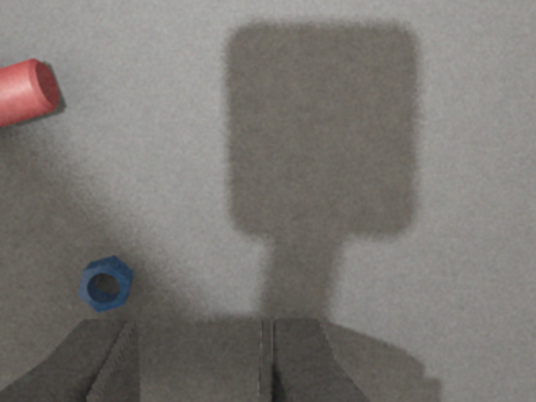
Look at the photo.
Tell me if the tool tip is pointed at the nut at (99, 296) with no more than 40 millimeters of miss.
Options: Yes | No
Yes

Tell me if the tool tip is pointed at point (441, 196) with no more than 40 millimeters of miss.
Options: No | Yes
No

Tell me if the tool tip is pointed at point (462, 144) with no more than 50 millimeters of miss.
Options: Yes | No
No

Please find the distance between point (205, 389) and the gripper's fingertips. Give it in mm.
13 millimeters

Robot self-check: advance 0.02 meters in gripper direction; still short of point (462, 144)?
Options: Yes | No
No

